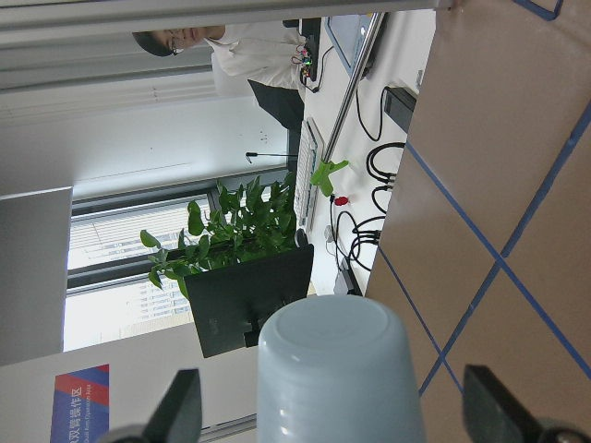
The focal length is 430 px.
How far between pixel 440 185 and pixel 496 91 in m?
0.162

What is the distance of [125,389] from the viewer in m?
2.392

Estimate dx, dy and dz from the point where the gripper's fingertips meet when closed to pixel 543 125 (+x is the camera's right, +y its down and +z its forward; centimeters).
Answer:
(22.0, -14.9, 24.4)

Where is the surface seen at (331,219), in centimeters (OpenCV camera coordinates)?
(10.1, -0.7, 128.6)

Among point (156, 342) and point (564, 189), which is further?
point (156, 342)

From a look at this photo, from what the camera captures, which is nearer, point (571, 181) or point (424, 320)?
point (571, 181)

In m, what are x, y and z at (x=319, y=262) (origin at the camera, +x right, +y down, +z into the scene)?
(0.079, 0.145, 1.512)

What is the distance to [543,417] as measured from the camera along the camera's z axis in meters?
0.479

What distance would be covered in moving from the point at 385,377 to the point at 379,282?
73.9 cm

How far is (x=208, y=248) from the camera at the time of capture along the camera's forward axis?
9.917 ft

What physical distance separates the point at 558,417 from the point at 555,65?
0.362m

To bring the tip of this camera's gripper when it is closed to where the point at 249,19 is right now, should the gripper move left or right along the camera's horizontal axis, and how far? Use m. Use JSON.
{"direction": "left", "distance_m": 0.059}

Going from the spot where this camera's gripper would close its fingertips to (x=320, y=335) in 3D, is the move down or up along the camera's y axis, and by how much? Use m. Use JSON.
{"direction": "up", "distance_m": 0.022}

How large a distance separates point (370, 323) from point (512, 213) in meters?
0.391

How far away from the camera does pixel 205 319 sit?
3.685 feet

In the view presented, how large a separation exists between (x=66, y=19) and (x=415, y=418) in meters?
0.414

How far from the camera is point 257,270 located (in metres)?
1.036

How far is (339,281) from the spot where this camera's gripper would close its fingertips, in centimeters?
111.3

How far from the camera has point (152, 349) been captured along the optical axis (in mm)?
2575

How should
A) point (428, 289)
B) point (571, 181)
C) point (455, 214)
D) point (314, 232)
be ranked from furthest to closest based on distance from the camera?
point (314, 232) → point (428, 289) → point (455, 214) → point (571, 181)

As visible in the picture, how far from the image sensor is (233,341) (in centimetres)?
126.9

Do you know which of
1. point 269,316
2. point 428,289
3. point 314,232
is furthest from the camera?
point 314,232

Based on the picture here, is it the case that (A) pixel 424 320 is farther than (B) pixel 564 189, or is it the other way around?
(A) pixel 424 320

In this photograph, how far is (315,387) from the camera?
0.407 feet

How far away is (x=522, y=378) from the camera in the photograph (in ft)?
1.646

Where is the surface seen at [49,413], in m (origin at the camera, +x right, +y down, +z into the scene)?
(-1.322, 1.022, 2.276)

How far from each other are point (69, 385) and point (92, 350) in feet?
0.740
